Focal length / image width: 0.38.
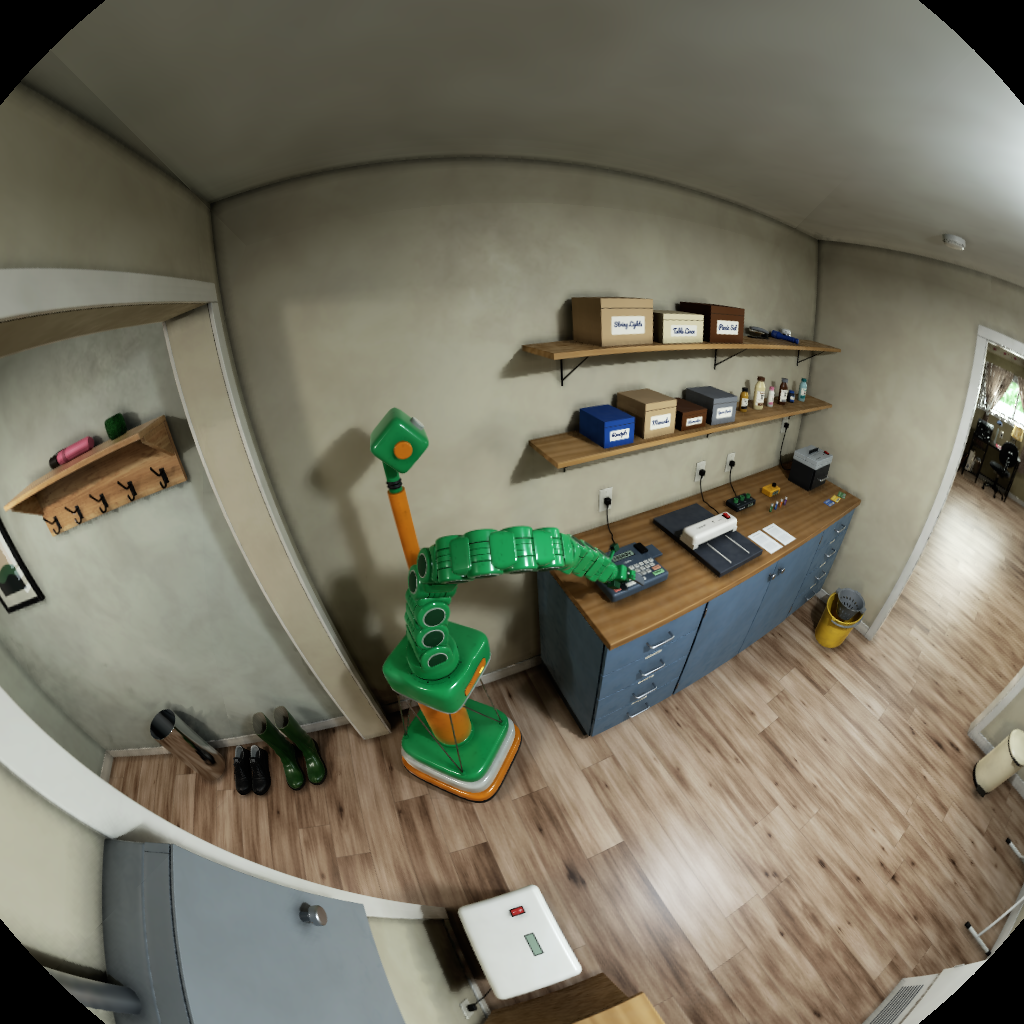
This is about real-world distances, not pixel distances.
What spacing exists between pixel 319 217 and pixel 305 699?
6.780ft

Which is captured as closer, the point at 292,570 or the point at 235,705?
the point at 292,570

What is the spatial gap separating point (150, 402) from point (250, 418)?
384 mm

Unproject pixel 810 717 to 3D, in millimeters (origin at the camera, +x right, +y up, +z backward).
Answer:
(1665, -1146, -1540)

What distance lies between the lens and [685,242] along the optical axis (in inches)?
49.99

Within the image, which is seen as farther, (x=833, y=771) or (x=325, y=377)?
(x=833, y=771)

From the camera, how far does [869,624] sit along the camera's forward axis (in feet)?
6.02

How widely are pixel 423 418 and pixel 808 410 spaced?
2034 mm

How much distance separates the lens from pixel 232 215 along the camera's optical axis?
71.0 cm

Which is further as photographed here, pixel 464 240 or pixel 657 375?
pixel 657 375

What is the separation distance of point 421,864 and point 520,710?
96.9cm

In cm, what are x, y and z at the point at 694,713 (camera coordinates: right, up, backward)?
(97.3, -107.4, -175.6)

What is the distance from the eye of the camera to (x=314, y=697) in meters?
1.68

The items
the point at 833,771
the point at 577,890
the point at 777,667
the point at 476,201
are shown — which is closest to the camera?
the point at 476,201

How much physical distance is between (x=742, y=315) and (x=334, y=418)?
63.35 inches

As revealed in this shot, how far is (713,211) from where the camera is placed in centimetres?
122.7

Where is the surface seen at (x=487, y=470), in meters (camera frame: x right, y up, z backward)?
(-0.091, 0.155, -1.462)

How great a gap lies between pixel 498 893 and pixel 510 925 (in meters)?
0.62

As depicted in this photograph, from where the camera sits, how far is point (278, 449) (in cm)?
112.4

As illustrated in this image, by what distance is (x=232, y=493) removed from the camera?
0.99 meters

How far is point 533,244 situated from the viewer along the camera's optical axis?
1106mm

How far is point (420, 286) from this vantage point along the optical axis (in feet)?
3.47

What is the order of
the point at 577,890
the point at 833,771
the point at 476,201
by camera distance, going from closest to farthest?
1. the point at 476,201
2. the point at 577,890
3. the point at 833,771
